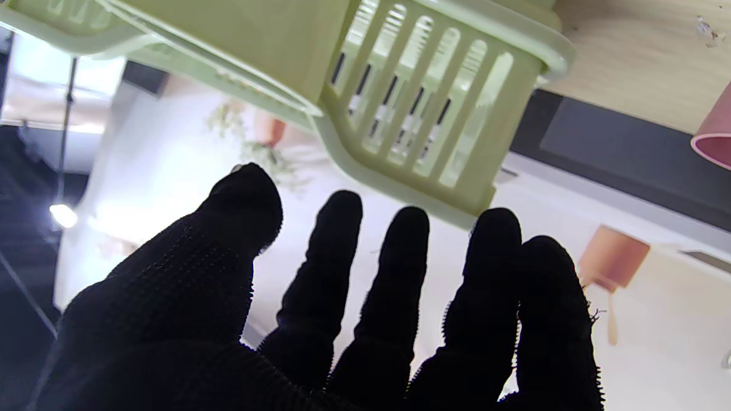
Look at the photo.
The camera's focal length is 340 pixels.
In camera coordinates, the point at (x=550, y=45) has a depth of 22.2 centimetres.
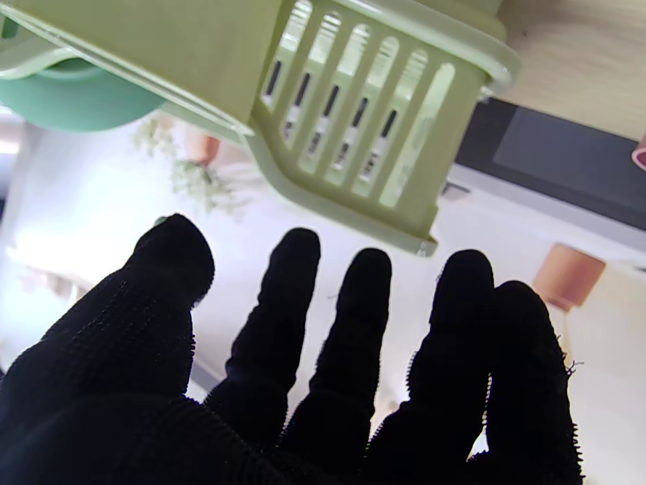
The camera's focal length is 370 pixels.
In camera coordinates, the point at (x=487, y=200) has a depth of 61.3 centimetres.
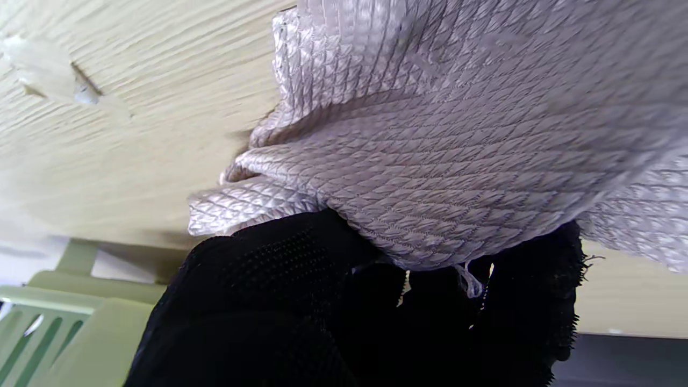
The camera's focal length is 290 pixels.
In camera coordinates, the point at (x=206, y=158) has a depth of 13.8 centimetres.
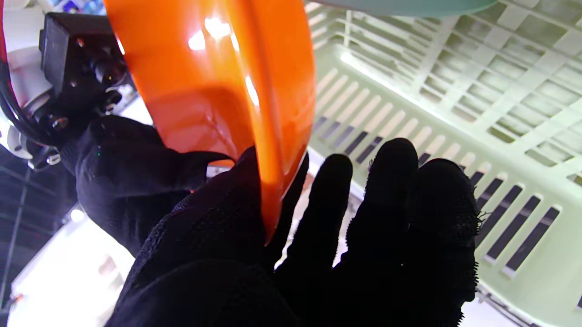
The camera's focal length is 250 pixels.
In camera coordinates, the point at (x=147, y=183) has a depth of 13.3 centimetres.
